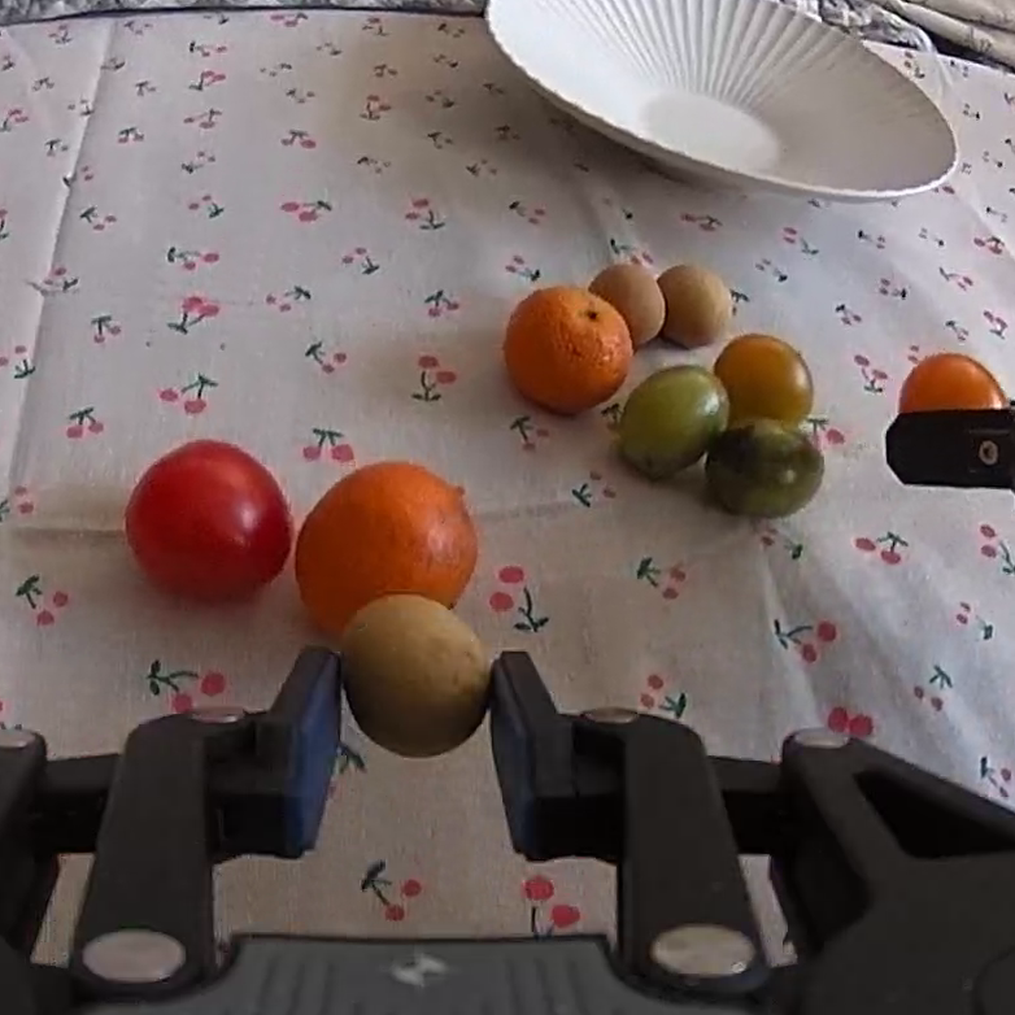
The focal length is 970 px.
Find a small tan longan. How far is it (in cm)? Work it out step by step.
Position in the image: (415, 676)
Edges: (401, 595), (433, 756)
Size in pixels = sqrt((433 - 401)^2 + (756 - 595)^2) = 164 px
Actual size ≈ 2.6 cm
Distance from the camera = focal length * actual size / size in pixels = 970 * 2.6 / 164 = 15.4 cm
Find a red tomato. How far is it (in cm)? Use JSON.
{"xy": [208, 518], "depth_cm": 21.4}
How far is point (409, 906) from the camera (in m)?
0.18
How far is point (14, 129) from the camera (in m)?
0.37
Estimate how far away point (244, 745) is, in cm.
10.7
